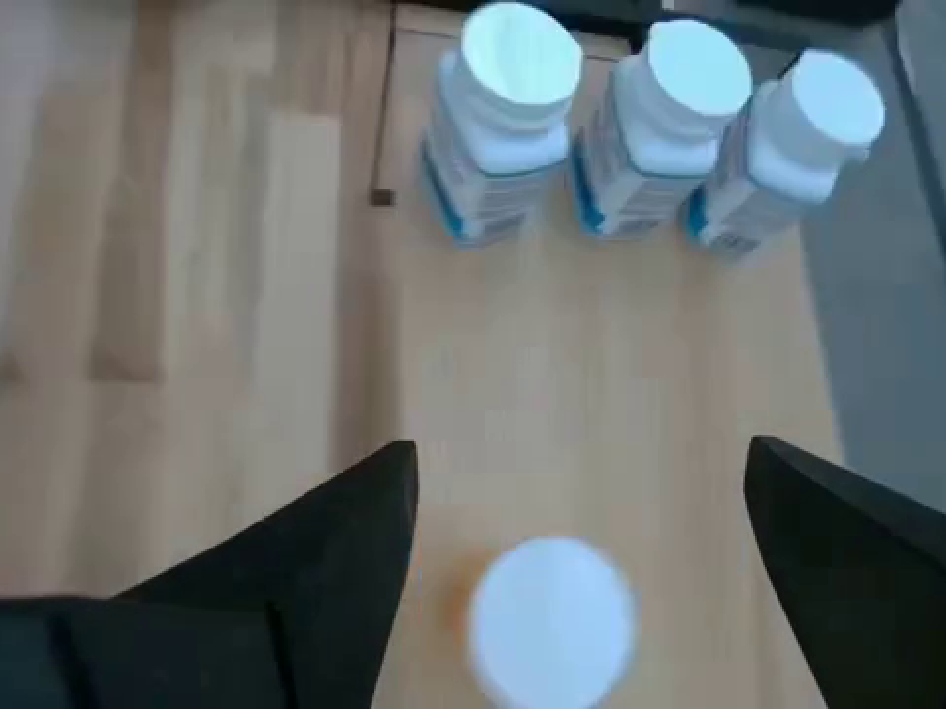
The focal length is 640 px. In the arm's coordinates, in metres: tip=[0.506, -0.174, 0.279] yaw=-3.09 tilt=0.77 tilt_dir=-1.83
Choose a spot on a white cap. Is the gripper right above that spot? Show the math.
White cap: at (552, 607)
Going straight down, the gripper lands at: (444, 540)
Offset right in the picture ≈ 0.018 m
Offset up in the picture ≈ -0.023 m
Picture right, in the arm's axes = (cos(yaw), sin(yaw)) = (cos(-3.09), sin(-3.09)) = (-0.999, -0.052)
Picture up, in the arm's axes = (-sin(yaw), cos(yaw)) = (0.052, -0.999)
Move = offset right × picture right + offset up × picture up = 0.018 × (-0.999, -0.052) + (-0.023) × (0.052, -0.999) = (-0.019, 0.022) m
New position = tip + move = (0.506, -0.174) + (-0.019, 0.022) = (0.487, -0.152) m
Distance to move = √((-0.019)² + 0.022²) = 0.029 m
Lined up (within 0.02 m)? 0.029 ≥ 0.02, so no
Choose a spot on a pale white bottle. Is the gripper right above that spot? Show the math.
Pale white bottle: at (807, 128)
Going straight down, the gripper lands at: (444, 540)
Offset right in the picture ≈ 0.108 m
Offset up in the picture ≈ 0.137 m
Picture right, in the arm's axes = (cos(yaw), sin(yaw)) = (cos(-3.09), sin(-3.09)) = (-0.999, -0.052)
Picture up, in the arm's axes = (-sin(yaw), cos(yaw)) = (0.052, -0.999)
Move = offset right × picture right + offset up × picture up = 0.108 × (-0.999, -0.052) + 0.137 × (0.052, -0.999) = (-0.101, -0.142) m
New position = tip + move = (0.506, -0.174) + (-0.101, -0.142) = (0.405, -0.316) m
Distance to move = √((-0.101)² + (-0.142)²) = 0.174 m
Lined up (within 0.02 m)? 0.174 ≥ 0.02, so no
